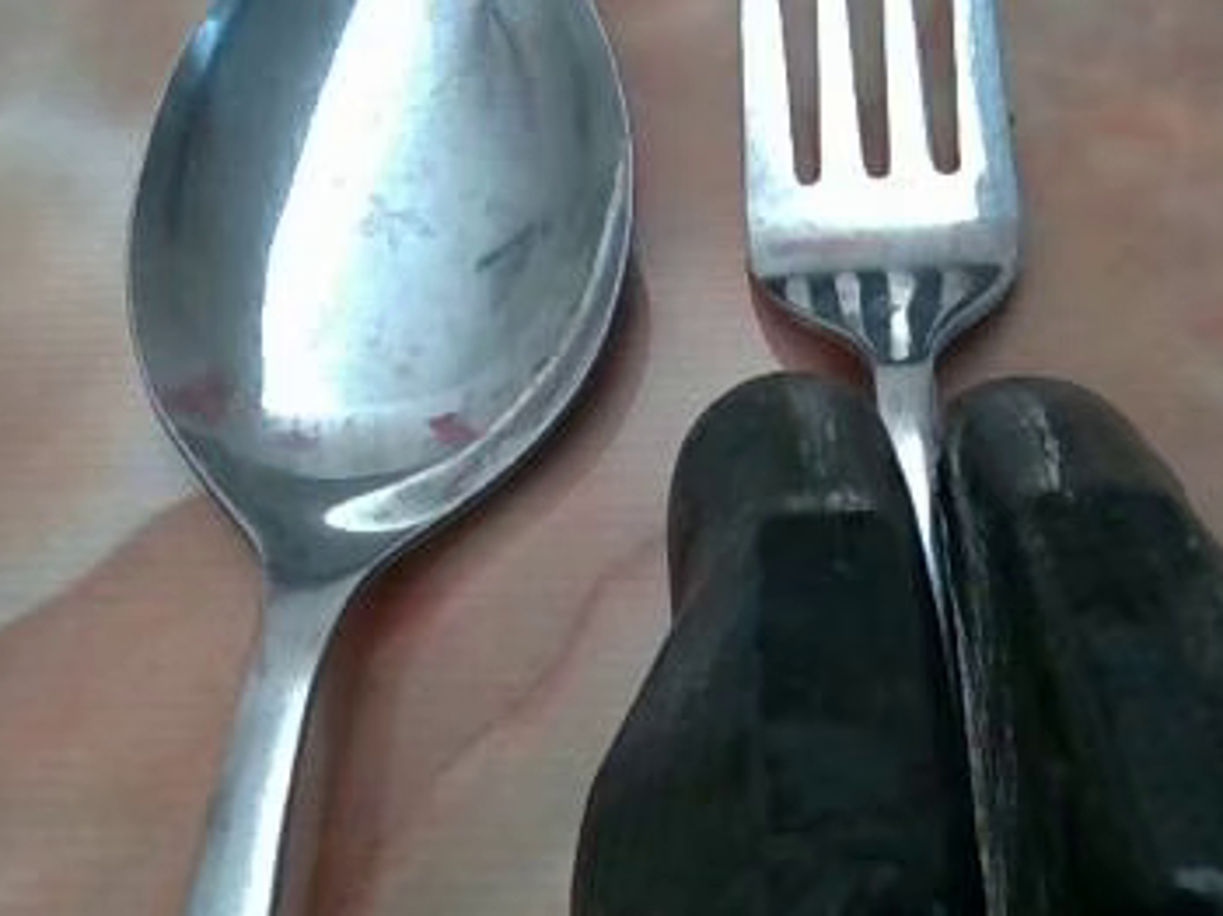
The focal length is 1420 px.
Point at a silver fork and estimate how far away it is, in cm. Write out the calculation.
Location: (899, 256)
Edges: (750, 203), (1015, 190)
Span in the image = sqrt((1015 - 750)^2 + (203 - 190)^2) = 265 px
True span ≈ 2.4 cm
Depth = focal length * true span / span in the image = 1420 * 2.4 / 265 = 12.9 cm
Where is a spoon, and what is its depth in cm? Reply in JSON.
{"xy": [379, 242], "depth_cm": 11.2}
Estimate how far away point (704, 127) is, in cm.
13.9
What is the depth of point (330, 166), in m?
0.118
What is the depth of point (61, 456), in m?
0.119
